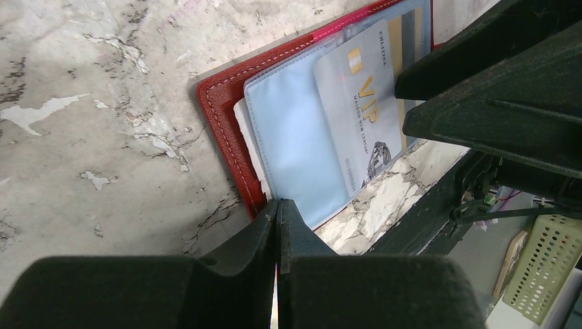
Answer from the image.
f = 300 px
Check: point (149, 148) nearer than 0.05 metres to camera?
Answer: no
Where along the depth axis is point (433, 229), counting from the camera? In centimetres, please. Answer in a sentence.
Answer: The depth of point (433, 229) is 31.0 centimetres.
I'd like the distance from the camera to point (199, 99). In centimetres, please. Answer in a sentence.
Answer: The distance from the camera to point (199, 99) is 11.2 centimetres.
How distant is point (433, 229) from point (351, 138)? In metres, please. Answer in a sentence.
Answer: The distance separating point (351, 138) and point (433, 229) is roughly 0.201 metres.
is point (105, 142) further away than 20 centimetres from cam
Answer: no
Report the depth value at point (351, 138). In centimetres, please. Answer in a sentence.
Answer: The camera sees point (351, 138) at a depth of 16.5 centimetres.
